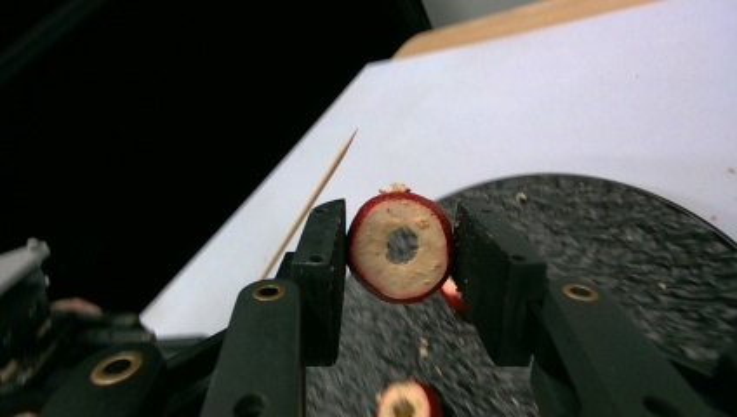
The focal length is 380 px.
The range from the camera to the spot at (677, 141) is 20 cm.
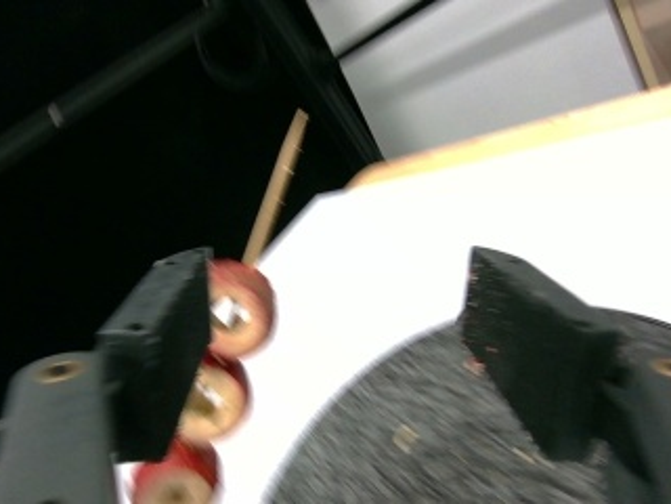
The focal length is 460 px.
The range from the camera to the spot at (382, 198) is 52 cm.
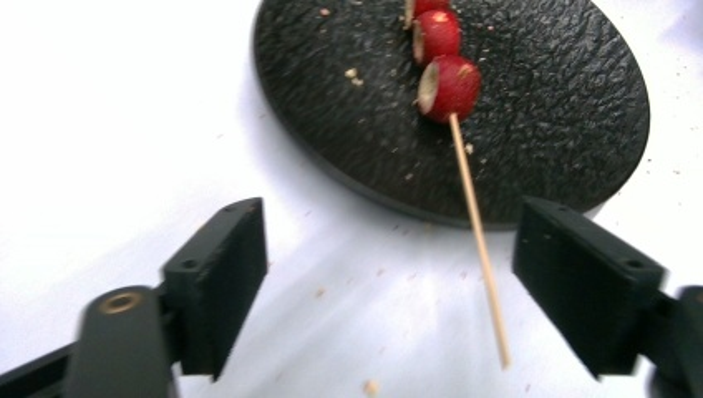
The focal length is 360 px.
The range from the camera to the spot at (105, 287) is 14 cm.
